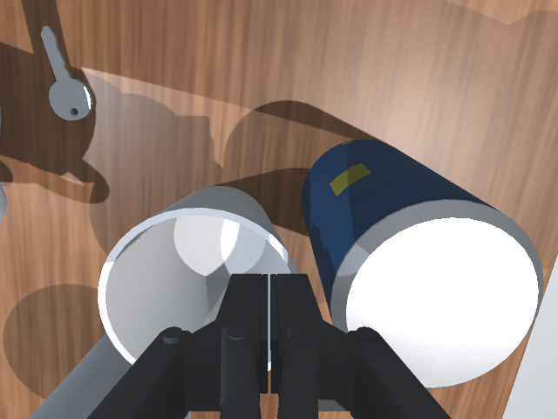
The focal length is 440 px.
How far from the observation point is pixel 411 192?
0.449ft

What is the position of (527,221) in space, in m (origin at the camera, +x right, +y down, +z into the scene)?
(0.144, 0.007, 0.257)

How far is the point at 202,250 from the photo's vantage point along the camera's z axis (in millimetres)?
252

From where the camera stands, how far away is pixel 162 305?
21.7cm

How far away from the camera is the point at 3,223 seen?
24.7 cm

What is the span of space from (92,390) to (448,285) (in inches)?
6.32

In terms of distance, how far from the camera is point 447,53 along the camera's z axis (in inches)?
8.93

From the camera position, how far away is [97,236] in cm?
25.1

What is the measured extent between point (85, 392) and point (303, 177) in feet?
0.493

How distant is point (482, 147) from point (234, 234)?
146mm

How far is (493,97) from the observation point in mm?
234

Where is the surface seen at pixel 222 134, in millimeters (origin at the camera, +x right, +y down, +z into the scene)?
(-30, -40, 236)

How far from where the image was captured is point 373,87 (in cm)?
23.1

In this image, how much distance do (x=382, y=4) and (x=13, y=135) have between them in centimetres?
20.4

